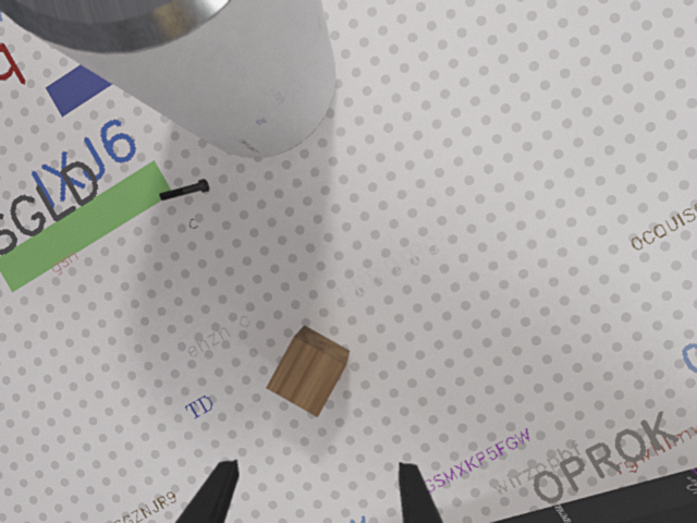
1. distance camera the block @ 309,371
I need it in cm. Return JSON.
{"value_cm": 16.8}
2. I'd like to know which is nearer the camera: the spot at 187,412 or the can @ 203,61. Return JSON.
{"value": "can @ 203,61"}
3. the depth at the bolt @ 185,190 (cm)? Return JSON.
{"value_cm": 18.9}
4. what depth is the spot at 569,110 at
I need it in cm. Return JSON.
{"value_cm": 18.1}
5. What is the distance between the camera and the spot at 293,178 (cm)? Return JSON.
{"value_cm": 19.0}
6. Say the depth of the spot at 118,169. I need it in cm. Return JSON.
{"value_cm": 19.6}
